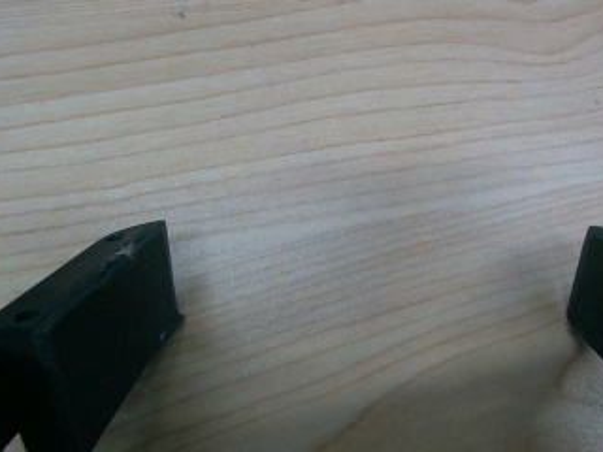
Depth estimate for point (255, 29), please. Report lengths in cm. Roughly 14.4 cm.
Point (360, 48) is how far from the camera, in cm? 13.7 cm, roughly.
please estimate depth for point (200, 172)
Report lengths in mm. Roughly 124 mm from the viewpoint.
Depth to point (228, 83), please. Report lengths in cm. Roughly 13.5 cm.
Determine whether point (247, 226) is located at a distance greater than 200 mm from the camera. No
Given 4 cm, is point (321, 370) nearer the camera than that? No
